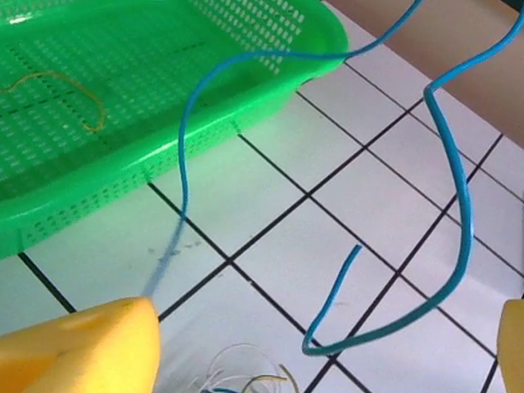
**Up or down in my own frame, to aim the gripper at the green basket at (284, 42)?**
down

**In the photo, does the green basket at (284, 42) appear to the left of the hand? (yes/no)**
yes

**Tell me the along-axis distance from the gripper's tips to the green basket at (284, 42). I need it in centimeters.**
around 41.8 centimeters

